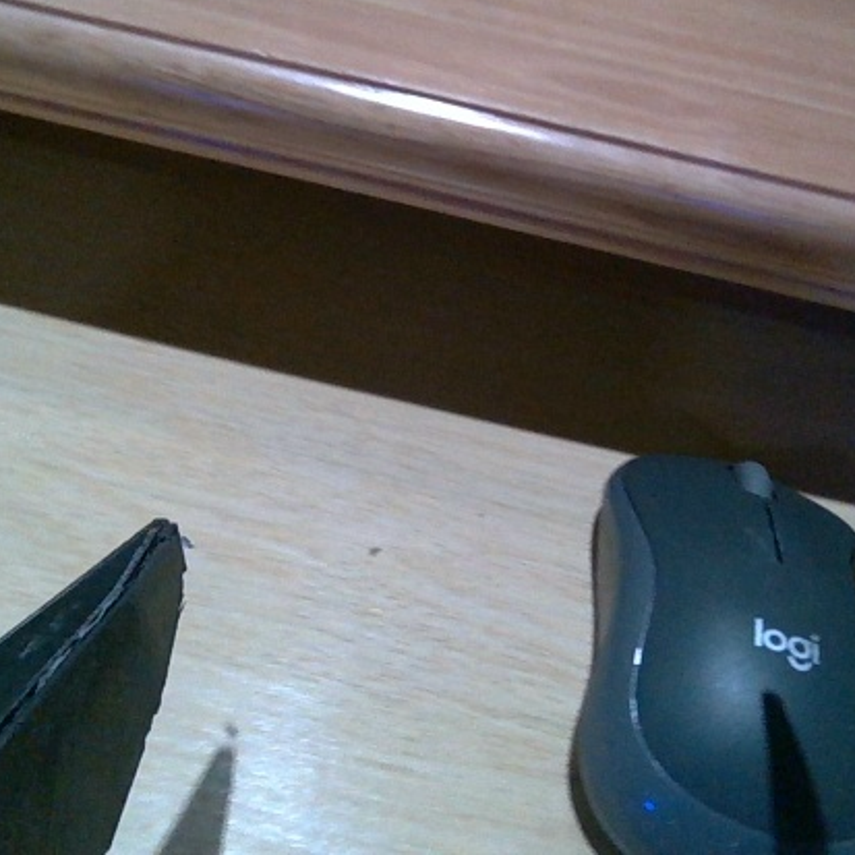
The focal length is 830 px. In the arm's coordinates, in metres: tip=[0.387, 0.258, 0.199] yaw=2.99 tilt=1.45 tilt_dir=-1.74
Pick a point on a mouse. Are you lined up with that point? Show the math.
Mouse: at (744, 657)
Where the gripper would land, going straight down: (428, 824)
Error right in the image ≈ 0.050 m
Error up in the image ≈ 0.017 m
Image right, in the arm's axes = (cos(yaw), sin(yaw)) = (cos(2.99), sin(2.99)) = (-0.989, 0.151)
Image up, in the arm's axes = (-sin(yaw), cos(yaw)) = (-0.151, -0.989)
Move = error right * image right + error up * image up = 0.050 * (-0.989, 0.151) + 0.017 * (-0.151, -0.989) = (-0.052, -0.009) m
New position = tip + move = (0.387, 0.258) + (-0.052, -0.009) = (0.335, 0.249) m
Distance to move = sqrt((-0.052)^2 + (-0.009)^2) = 0.053 m
Lined up (within 0.02 m)? 0.053 >= 0.02, so no
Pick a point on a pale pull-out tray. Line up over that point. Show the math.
Pale pull-out tray: at (197, 485)
Where the gripper would land, going straight down: (428, 824)
Error right in the image ≈ -0.056 m
Error up in the image ≈ 0.069 m
Image right, in the arm's axes = (cos(yaw), sin(yaw)) = (cos(2.99), sin(2.99)) = (-0.989, 0.151)
Image up, in the arm's axes = (-sin(yaw), cos(yaw)) = (-0.151, -0.989)
Move = error right * image right + error up * image up = -0.056 * (-0.989, 0.151) + 0.069 * (-0.151, -0.989) = (0.045, -0.077) m
New position = tip + move = (0.387, 0.258) + (0.045, -0.077) = (0.432, 0.181) m
Distance to move = sqrt(0.045^2 + (-0.077)^2) = 0.089 m
Lined up before moving (within 0.02 m)? 0.089 >= 0.02, so no
